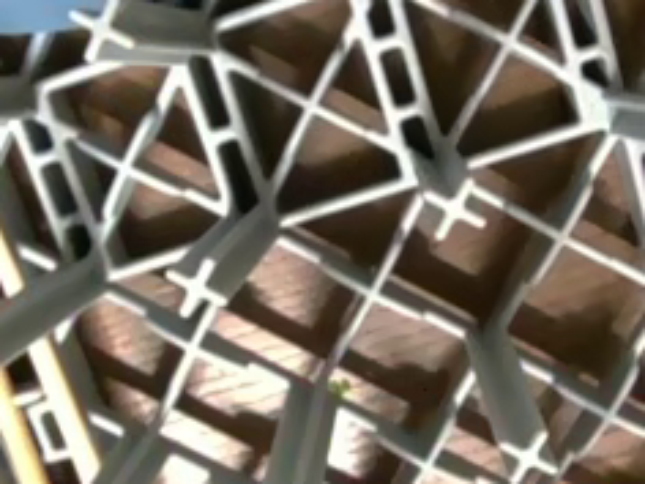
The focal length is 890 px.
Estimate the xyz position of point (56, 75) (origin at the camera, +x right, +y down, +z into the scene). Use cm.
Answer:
(-7.3, -4.5, 24.9)

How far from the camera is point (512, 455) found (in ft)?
0.625

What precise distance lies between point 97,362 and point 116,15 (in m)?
0.129

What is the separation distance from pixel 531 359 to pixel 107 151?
0.134m

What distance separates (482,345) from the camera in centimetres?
24.1

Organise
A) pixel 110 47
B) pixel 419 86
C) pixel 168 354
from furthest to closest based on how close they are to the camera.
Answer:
pixel 168 354
pixel 419 86
pixel 110 47

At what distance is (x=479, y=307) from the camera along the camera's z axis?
0.259m

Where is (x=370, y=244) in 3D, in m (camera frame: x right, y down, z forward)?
(0.014, 0.001, 0.257)

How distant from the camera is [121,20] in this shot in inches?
7.03

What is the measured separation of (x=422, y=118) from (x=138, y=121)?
3.14 inches

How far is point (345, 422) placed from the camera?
0.891 feet

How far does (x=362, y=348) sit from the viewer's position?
0.266 m

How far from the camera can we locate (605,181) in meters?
0.246

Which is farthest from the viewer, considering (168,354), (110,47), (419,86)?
(168,354)

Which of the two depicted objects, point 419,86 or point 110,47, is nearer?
point 110,47

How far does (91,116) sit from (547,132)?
126mm

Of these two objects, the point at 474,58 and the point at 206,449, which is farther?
the point at 206,449

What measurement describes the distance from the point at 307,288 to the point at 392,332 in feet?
0.093

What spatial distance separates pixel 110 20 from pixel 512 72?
11.5 cm

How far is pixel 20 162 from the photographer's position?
0.257 metres

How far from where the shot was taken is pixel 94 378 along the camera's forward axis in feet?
0.895

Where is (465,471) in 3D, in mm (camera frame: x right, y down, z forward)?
(44, 70, 265)
